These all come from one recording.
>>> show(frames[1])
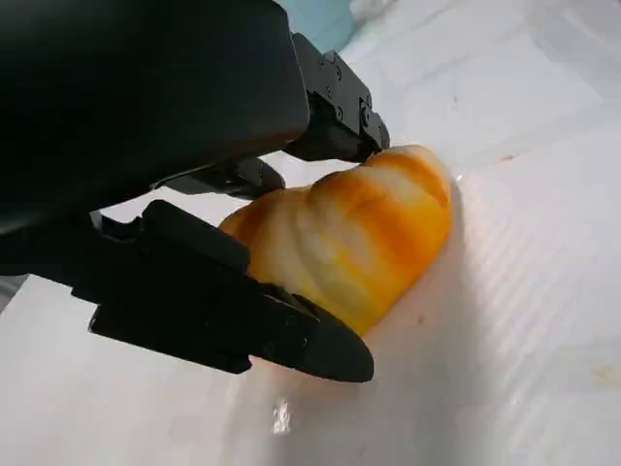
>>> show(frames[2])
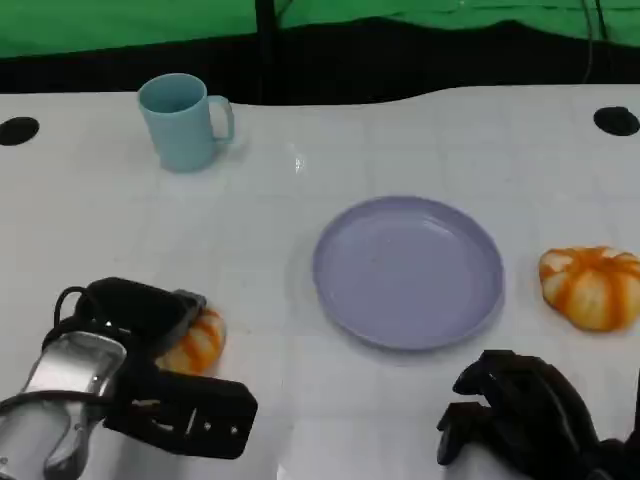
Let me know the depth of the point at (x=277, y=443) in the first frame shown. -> 0.13 meters.
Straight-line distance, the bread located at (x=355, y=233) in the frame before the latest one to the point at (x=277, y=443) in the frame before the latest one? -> 0.08 meters.
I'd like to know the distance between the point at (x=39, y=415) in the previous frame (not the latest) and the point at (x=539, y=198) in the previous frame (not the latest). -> 0.31 meters.
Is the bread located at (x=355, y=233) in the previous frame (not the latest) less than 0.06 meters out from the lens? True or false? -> False.
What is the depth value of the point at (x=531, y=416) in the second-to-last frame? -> 0.09 meters.
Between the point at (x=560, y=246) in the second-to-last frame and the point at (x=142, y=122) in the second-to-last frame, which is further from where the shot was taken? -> The point at (x=560, y=246) in the second-to-last frame.
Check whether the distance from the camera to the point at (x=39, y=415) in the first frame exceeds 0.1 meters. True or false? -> True.
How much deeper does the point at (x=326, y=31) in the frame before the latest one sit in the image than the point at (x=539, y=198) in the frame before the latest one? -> 0.19 meters.
